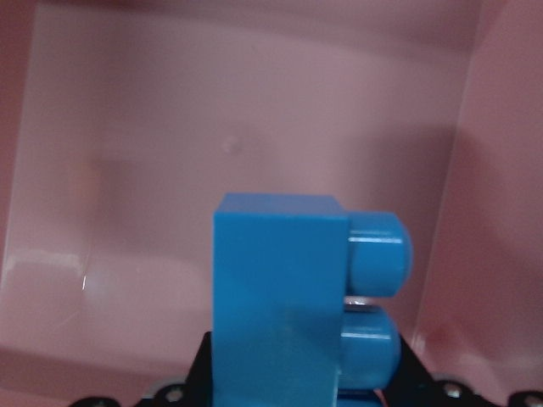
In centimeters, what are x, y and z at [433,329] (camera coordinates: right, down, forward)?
(7.5, 6.0, 18.5)

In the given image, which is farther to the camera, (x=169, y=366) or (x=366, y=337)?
(x=169, y=366)

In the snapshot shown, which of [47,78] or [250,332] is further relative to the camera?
[47,78]

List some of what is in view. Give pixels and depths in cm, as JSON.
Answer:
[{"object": "blue block", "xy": [280, 297], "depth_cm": 10.4}, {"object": "box floor", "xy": [255, 102], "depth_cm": 18.5}]

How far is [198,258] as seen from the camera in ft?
0.629

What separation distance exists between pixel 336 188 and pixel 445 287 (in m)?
0.068

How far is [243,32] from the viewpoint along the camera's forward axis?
0.182m

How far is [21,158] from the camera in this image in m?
0.187

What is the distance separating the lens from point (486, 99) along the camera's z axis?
173 mm

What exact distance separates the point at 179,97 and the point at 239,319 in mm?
119

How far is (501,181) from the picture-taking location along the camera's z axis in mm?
160

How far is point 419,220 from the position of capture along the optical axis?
7.47 inches

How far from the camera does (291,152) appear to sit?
0.614ft

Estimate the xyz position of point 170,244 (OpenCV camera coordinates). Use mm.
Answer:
(-51, 20, 191)

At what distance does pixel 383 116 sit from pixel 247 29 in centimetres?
7.5

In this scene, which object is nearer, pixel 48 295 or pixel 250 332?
pixel 250 332

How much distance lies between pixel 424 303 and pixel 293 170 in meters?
0.092

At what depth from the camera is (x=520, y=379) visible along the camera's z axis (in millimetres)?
141
